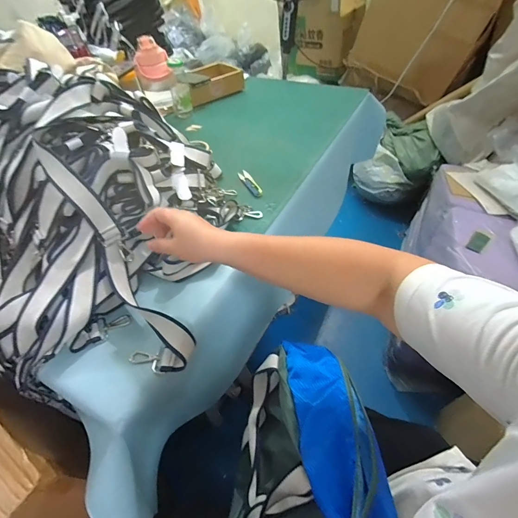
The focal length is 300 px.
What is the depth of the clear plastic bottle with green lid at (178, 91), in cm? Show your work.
Endpoints: (174, 57), (185, 118)
Physical span ≈ 20.2 cm
Span in the image = √((185 - 174)² + (118 - 57)²) = 62 px
Distance = focal length × physical span / span in the image = 300 × 20.2 / 62 = 97.7 cm
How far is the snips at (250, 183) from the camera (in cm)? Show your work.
Endpoints: (240, 171), (260, 196)
Physical span ≈ 7.8 cm
Span in the image = √((260 - 240)² + (196 - 171)²) = 32 px
Distance = focal length × physical span / span in the image = 300 × 7.8 / 32 = 73.1 cm
